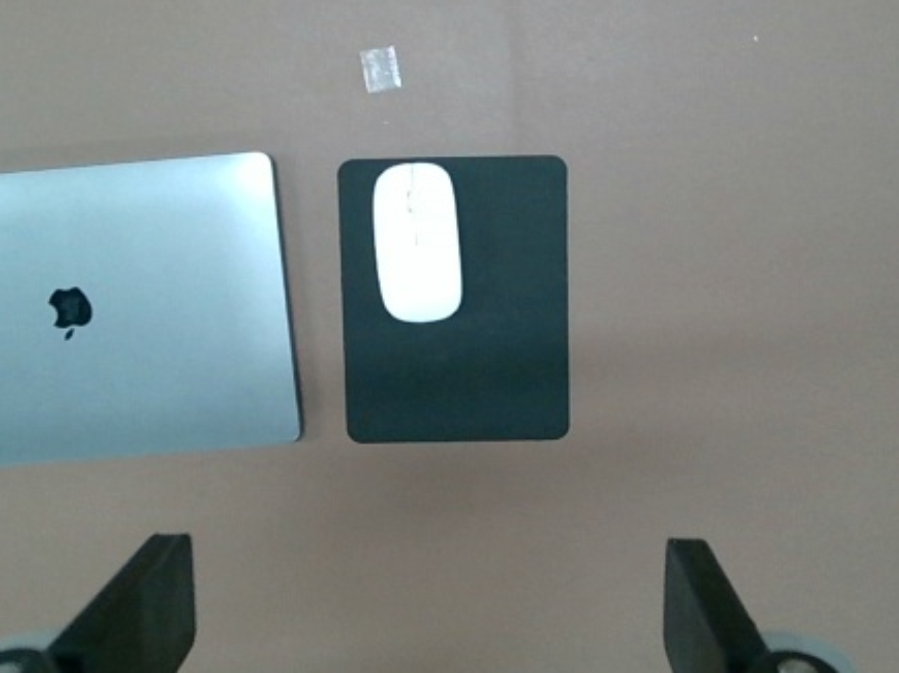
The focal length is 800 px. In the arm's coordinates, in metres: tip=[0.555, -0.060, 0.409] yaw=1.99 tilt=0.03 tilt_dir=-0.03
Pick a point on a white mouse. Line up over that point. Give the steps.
White mouse: at (418, 250)
Going straight down, the gripper lands at: (475, 275)
Error right in the picture ≈ -0.039 m
Error up in the picture ≈ 0.020 m
Picture right, in the arm's axes = (cos(yaw), sin(yaw)) = (cos(1.99), sin(1.99)) = (-0.407, 0.913)
Picture up, in the arm's axes = (-sin(yaw), cos(yaw)) = (-0.913, -0.407)
Move = error right × picture right + error up × picture up = -0.039 × (-0.407, 0.913) + 0.020 × (-0.913, -0.407) = (-0.002, -0.044) m
Target = tip + move = (0.555, -0.060) + (-0.002, -0.044) = (0.553, -0.104) m
Length of the move = √((-0.002)² + (-0.044)²) = 0.044 m
Lined up already (within 0.02 m)? 0.044 ≥ 0.02, so no
